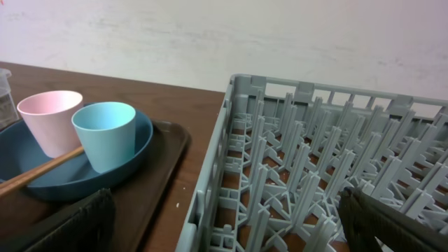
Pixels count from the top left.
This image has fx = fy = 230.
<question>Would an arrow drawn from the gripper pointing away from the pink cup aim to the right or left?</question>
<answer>right</answer>
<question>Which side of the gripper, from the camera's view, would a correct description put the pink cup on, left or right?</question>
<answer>left</answer>
